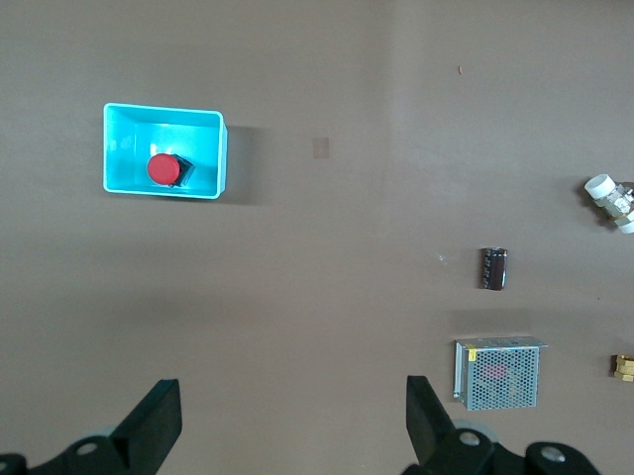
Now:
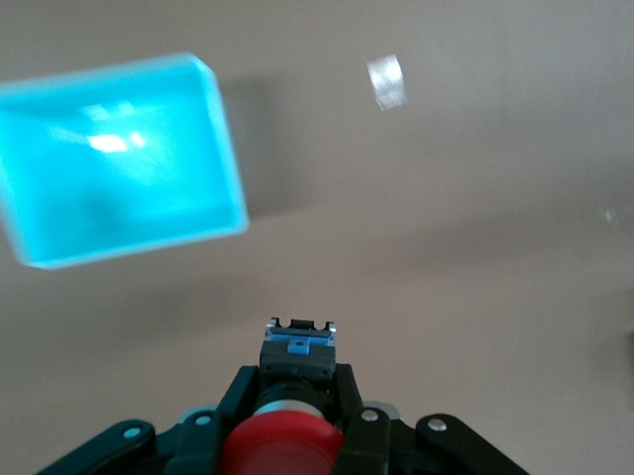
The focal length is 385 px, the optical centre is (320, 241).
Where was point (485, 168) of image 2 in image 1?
[370, 208]
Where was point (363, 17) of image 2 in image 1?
[316, 110]
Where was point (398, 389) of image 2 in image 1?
[290, 337]
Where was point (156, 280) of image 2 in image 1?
[162, 222]
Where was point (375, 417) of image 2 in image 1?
on the gripper
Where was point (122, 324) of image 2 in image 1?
[134, 243]
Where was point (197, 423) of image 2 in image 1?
on the gripper
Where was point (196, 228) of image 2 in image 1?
[195, 195]
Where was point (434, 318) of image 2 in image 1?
[322, 293]
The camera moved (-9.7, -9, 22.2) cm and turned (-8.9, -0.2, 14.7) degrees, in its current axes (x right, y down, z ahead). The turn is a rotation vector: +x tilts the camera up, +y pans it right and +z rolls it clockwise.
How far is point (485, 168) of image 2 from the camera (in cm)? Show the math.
Match in image 1: (370, 208)
Lens distortion: small
With the camera's turn undone = (370, 208) rotated by (8.9, 0.2, -14.7) degrees = (355, 135)
Parallax in x = 355 − 485 = -130 px
Pixels from centre = 355 − 320 = 35 px
Depth = (focal length × move right − pixels from centre × move ahead) ÷ parallax = (385 × (-9.7) − 35 × 22.2) ÷ (-130) = (-3734.5 − 777) ÷ (-130) = -4511.5 ÷ (-130) = 34.7 cm
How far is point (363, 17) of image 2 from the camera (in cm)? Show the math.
Match in image 1: (316, 110)
Lens distortion: small
With the camera's turn undone = (316, 110) rotated by (8.9, 0.2, -14.7) degrees = (274, 45)
Parallax in x = 274 − 363 = -89 px
Pixels from centre = 274 − 320 = -46 px
Depth = (focal length × move right − pixels from centre × move ahead) ÷ parallax = (385 × (-9.7) − (-46) × 22.2) ÷ (-89) = (-3734.5 − (-1021.2)) ÷ (-89) = -2713.3 ÷ (-89) = 30.5 cm
